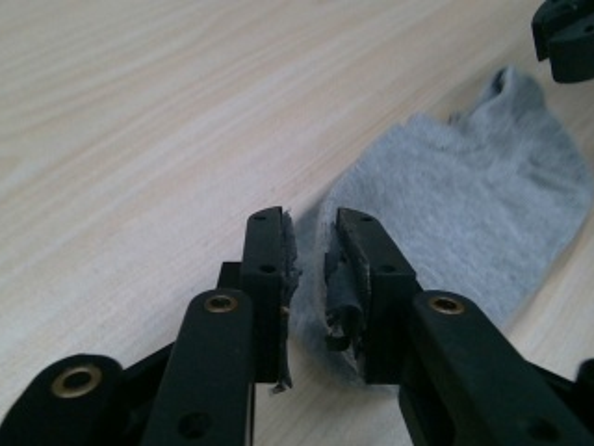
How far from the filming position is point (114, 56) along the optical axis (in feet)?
0.68

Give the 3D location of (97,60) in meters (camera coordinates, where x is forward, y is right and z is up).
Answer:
(0.206, -0.105, 0.086)

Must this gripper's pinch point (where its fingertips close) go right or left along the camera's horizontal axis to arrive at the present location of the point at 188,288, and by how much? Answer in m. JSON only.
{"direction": "left", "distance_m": 0.043}

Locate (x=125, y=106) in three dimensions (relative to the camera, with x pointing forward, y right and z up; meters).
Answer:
(0.190, -0.083, 0.056)

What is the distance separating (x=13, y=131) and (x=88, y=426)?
0.17 meters

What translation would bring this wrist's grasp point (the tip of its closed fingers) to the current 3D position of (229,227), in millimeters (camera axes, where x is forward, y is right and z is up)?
(47, -31, 6)

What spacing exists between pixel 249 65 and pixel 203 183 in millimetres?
84

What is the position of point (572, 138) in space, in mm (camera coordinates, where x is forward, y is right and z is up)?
(217, 143, 44)

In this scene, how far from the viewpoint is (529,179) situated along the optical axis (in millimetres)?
189

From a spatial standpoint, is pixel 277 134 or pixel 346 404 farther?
pixel 277 134

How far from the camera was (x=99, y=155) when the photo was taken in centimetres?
17.2

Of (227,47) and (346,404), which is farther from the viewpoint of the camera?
(227,47)

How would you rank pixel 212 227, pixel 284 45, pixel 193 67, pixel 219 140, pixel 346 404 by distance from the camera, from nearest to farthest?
pixel 346 404 < pixel 212 227 < pixel 219 140 < pixel 193 67 < pixel 284 45

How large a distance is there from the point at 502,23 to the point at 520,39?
0.063 ft

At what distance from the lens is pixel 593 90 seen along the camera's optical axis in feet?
0.80

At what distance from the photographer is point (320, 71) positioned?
22.2 centimetres

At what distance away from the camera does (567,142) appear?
20.1 centimetres

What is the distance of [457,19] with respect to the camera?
26.9 centimetres

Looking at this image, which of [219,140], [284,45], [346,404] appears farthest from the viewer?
[284,45]

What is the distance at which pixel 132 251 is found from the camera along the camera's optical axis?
0.490 feet

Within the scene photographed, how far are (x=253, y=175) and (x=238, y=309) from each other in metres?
0.12

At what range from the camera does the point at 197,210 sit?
16.3 cm

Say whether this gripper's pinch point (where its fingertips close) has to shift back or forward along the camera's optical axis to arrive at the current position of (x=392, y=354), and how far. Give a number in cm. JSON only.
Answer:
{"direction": "back", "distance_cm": 4.1}

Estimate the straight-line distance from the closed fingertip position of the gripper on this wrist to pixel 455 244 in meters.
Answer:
0.06

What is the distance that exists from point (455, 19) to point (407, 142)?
13.6 cm
